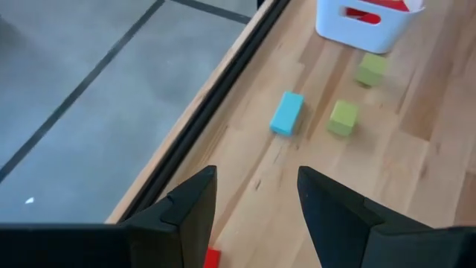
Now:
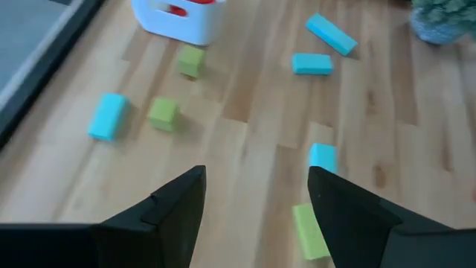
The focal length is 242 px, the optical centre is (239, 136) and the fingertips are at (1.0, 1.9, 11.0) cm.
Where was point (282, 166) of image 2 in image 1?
[470, 196]
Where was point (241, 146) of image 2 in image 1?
[421, 164]
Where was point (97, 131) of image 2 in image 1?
[279, 124]
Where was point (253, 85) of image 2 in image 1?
[439, 101]
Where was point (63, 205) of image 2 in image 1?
[246, 184]
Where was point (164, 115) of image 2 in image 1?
[346, 120]
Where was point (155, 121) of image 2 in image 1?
[334, 124]
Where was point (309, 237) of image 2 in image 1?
out of view
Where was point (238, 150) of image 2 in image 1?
[417, 168]
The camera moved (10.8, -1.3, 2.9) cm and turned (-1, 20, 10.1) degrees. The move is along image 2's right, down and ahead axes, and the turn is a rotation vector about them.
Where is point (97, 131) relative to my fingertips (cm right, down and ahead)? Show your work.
Match in image 1: (279, 124)
Lens distortion: small
Without the rotation = (279, 124) rotated by (1, -20, -10.1) degrees = (191, 120)
Disparity in x = 191 − 97 = 94 px
Pixels from centre = 191 − 239 = -48 px
Depth = (focal length × move right − pixels from centre × move ahead) ÷ disparity = (242 × 10.8 − (-48) × 2.9) ÷ 94 = (2613.6 − (-139.2)) ÷ 94 = 2752.8 ÷ 94 = 29.3 cm
Right of the camera ≈ -17.4 cm
Down from the camera ≈ -0.6 cm
Offset = (right, down, depth) − fingertips = (-17.4, -0.6, 29.3) − (1.0, 1.9, 11.0) = (-18.4, -2.5, 18.3) cm
Would closing now pinch that exact spot? no
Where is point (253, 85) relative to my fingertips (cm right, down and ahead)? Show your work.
Match in image 1: (439, 101)
Lens distortion: small
Without the rotation = (439, 101) rotated by (1, -20, -10.1) degrees = (318, 81)
Disparity in x = 318 − 253 = 65 px
Pixels from centre = 318 − 239 = 79 px
Depth = (focal length × move right − pixels from centre × move ahead) ÷ disparity = (242 × 10.8 − 79 × 2.9) ÷ 65 = (2613.6 − 229.1) ÷ 65 = 2384.5 ÷ 65 = 36.7 cm
Right of the camera = (x − centre x) × depth ÷ focal length = (253 − 239) × 36.7 ÷ 242 = 2.1 cm
Down from the camera = (y − centre y) × depth ÷ focal length = (85 − 136) × 36.7 ÷ 242 = -7.7 cm
Offset = (right, down, depth) − fingertips = (2.1, -7.7, 36.7) − (1.0, 1.9, 11.0) = (1.1, -9.6, 25.7) cm
Would closing now pinch that exact spot? no
